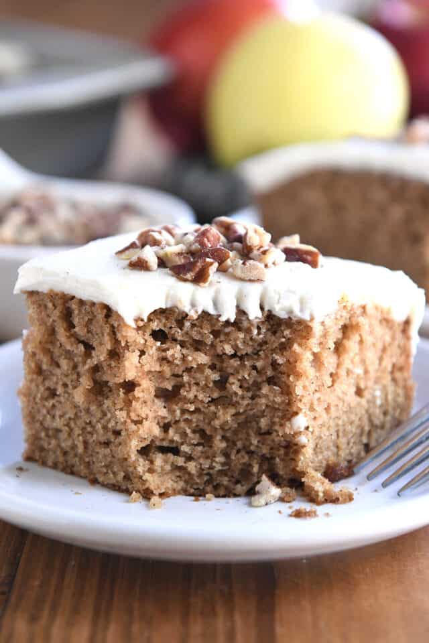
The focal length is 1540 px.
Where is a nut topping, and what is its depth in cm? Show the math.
Location: (214, 250)
Endpoints: (118, 250), (319, 252)
Size in pixels = √((319 - 118)² + (252 - 250)²) = 201 px
Real size ≈ 4.2 cm
Depth = focal length · real size / size in pixels = 1540 · 4.2 / 201 = 32.2 cm
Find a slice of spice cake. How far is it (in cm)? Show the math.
Location: (213, 358)
Endpoints: (25, 365), (411, 355)
Size in pixels = √((411 - 25)² + (365 - 355)²) = 386 px
Real size ≈ 7.9 cm
Depth = focal length · real size / size in pixels = 1540 · 7.9 / 386 = 31.5 cm
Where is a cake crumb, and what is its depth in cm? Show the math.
Location: (324, 490)
Endpoints: (302, 480), (351, 500)
Size in pixels = √((351 - 302)² + (500 - 480)²) = 53 px
Real size ≈ 1.1 cm
Depth = focal length · real size / size in pixels = 1540 · 1.1 / 53 = 32.0 cm
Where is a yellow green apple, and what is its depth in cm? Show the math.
Location: (304, 86)
Endpoints: (206, 106), (401, 66)
Size in pixels = √((401 - 206)² + (106 - 66)²) = 199 px
Real size ≈ 7.1 cm
Depth = focal length · real size / size in pixels = 1540 · 7.1 / 199 = 54.9 cm
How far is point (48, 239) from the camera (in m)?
0.413
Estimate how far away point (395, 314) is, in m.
0.329
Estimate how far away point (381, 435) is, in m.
0.341
